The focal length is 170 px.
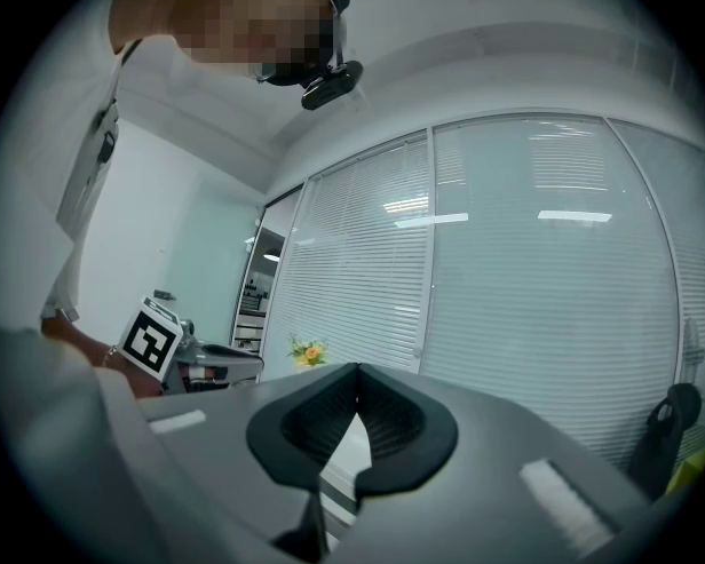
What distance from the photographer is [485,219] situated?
53.6cm

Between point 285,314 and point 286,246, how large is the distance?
1.848 feet

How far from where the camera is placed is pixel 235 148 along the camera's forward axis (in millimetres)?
1680

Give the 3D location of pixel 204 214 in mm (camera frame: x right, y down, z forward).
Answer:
(-1654, -746, 1512)

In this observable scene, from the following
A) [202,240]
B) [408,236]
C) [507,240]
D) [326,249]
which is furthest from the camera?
[202,240]

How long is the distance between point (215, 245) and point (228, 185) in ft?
2.479

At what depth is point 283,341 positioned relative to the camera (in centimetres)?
108.7

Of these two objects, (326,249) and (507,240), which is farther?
(326,249)

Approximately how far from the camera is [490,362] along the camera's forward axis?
1.414ft

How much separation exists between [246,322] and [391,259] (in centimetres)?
213.6

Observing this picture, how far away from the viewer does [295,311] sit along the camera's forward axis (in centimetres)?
108.1

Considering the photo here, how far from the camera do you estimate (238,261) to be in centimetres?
186.4

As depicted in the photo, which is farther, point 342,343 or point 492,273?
point 342,343

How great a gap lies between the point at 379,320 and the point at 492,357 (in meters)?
0.445

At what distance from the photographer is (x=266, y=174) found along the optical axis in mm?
2072

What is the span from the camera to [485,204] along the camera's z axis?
1.782ft

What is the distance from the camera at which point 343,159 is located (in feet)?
3.841

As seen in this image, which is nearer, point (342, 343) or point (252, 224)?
point (342, 343)

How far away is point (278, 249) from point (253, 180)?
1027mm

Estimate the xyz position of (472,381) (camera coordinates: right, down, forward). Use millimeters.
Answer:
(387, 326, 448)

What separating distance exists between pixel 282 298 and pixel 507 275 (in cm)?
128.4

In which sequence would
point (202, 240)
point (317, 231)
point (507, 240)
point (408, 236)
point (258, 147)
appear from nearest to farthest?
1. point (507, 240)
2. point (408, 236)
3. point (317, 231)
4. point (202, 240)
5. point (258, 147)

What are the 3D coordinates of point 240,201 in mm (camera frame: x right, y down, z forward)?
(-1392, -992, 1826)
